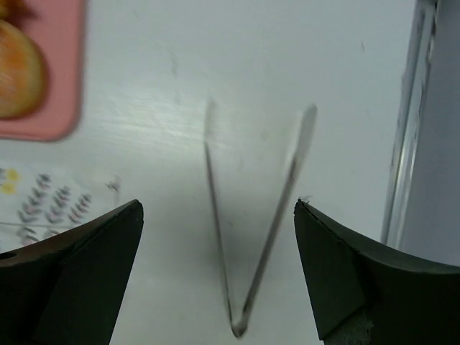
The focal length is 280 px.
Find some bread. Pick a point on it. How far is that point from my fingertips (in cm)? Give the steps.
Where the fingertips would meet: at (218, 208), depth: about 14.9 cm
Bread: at (23, 71), depth: about 26.5 cm
Ahead = object depth - fingertip depth = 26.5 - 14.9 = 11.6 cm
Right of the fingertips: about -19.0 cm
Down from the fingertips: about -11.7 cm
Straight-line distance = sqrt(ahead^2 + right^2 + down^2) = sqrt(11.6^2 + (-19.0)^2 + (-11.7)^2) = 25.1 cm
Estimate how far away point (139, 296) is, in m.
0.320
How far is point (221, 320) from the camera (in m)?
0.333
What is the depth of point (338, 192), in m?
0.342
